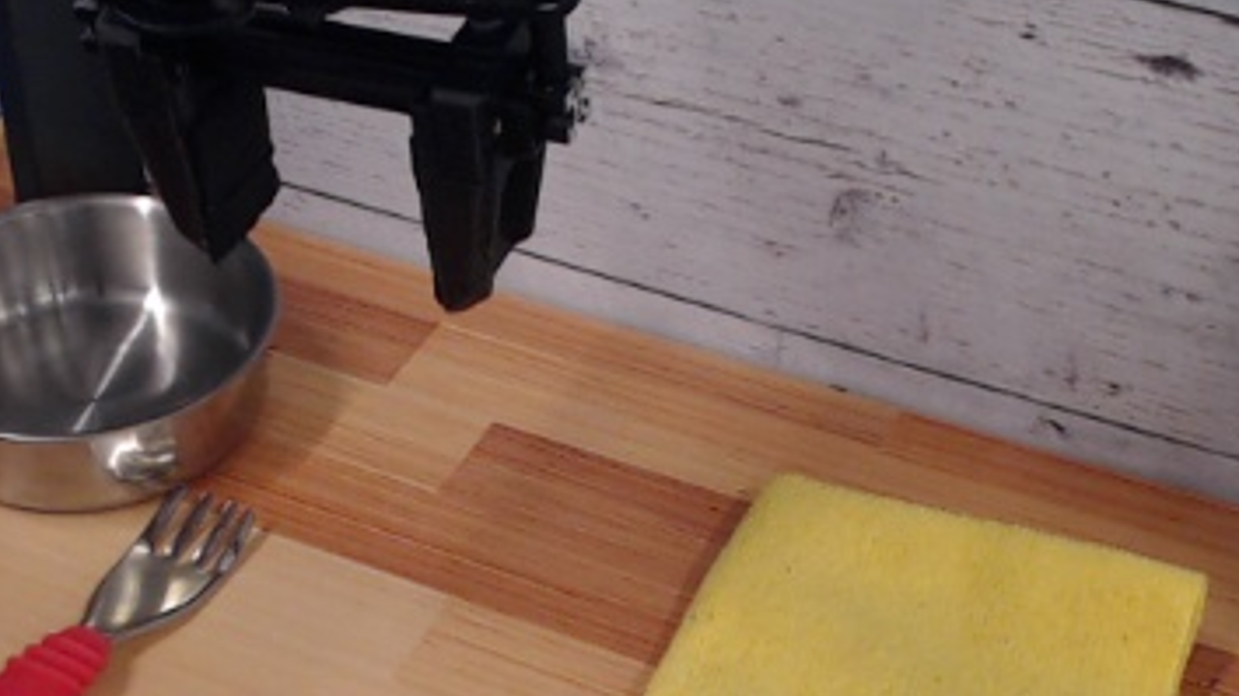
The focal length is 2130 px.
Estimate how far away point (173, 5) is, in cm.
39.1
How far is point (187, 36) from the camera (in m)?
0.390
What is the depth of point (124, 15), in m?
0.387
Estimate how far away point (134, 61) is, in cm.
38.7
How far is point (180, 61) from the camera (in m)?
0.388
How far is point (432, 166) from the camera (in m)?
0.375
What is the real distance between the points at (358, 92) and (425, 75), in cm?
1.6
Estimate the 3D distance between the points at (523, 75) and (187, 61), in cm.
6.5
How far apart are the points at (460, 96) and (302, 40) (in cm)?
3.9
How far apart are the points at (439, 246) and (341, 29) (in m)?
0.042
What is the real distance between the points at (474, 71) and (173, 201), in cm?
7.8
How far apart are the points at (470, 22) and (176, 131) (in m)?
0.063
